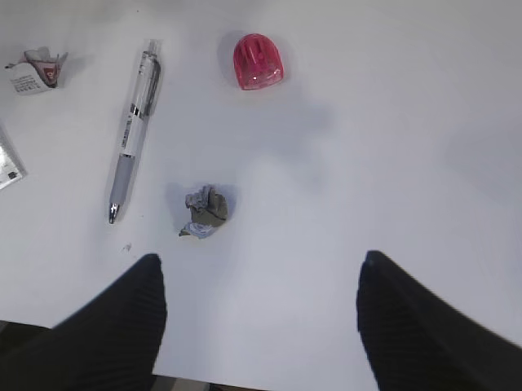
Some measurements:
(1) Next: overall length of the pen near (149, 69). (in m) Leave out the unit.
Solution: 0.150
(2) Check whether the width of the pen near (149, 69) is under 0.04 m.
Solution: Yep.
(3) How far away does the pen near (149, 69) sit from the point where this was shot, in m? Leave out the unit.
Solution: 0.320
